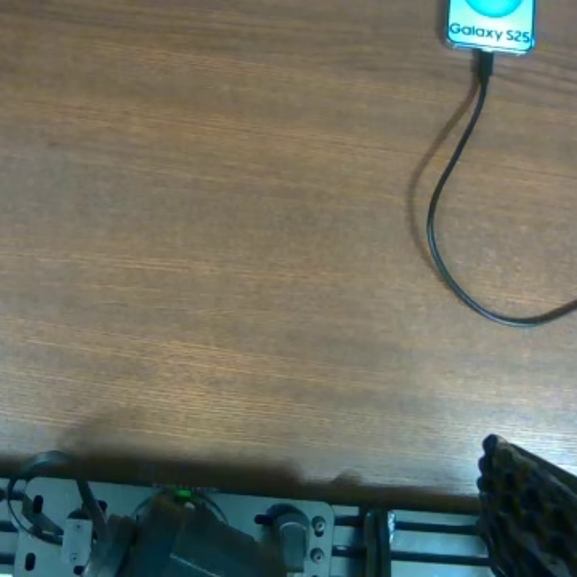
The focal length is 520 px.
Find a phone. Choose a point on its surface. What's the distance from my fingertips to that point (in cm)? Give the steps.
Where the fingertips would meet: at (235, 473), depth ≈ 9.5 cm
Phone: at (489, 24), depth ≈ 40.2 cm
Forward = object depth - fingertip depth = 40.2 - 9.5 = 30.7 cm
Right of the fingertips ≈ 19.5 cm
Down from the fingertips ≈ -24.0 cm
Total distance = √(forward² + right² + down²) = √(30.7² + 19.5² + (-24.0)²) = 43.6 cm
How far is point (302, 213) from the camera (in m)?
0.384
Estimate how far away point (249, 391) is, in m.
0.369
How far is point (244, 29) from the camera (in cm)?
39.4
